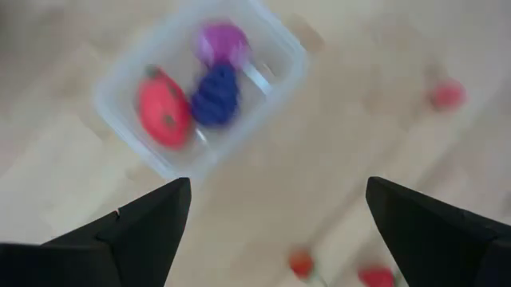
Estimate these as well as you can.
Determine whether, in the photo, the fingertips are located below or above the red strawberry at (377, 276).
above
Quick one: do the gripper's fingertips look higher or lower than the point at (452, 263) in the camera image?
higher
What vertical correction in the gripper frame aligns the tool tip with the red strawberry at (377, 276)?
down: 16.4 centimeters
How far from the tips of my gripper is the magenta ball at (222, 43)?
17.3 centimeters
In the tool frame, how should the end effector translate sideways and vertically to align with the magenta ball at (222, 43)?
left: 4.3 centimeters / up: 6.3 centimeters
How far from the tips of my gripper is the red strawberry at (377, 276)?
22.8 centimeters
